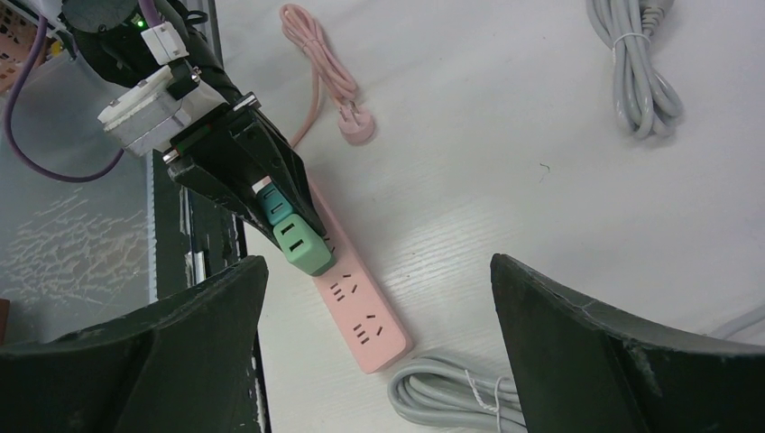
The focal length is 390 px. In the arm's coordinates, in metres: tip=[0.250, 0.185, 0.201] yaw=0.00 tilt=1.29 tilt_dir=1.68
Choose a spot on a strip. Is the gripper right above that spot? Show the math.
Strip: at (363, 317)
Spot straight below the gripper: (456, 321)
Gap right in the image ≈ -0.071 m
Gap up in the image ≈ 0.002 m
Image right, in the arm's axes = (cos(yaw), sin(yaw)) = (cos(0.00), sin(0.00)) = (1.000, 0.000)
Image up, in the arm's axes = (-sin(yaw), cos(yaw)) = (0.000, 1.000)
Move = gap right * image right + gap up * image up = -0.071 * (1.000, 0.000) + 0.002 * (0.000, 1.000) = (-0.071, 0.002) m
Target = tip + move = (0.250, 0.185) + (-0.071, 0.002) = (0.179, 0.187) m
Length of the move = sqrt((-0.071)^2 + 0.002^2) = 0.071 m
Lined up (within 0.02 m)? 0.071 >= 0.02, so no
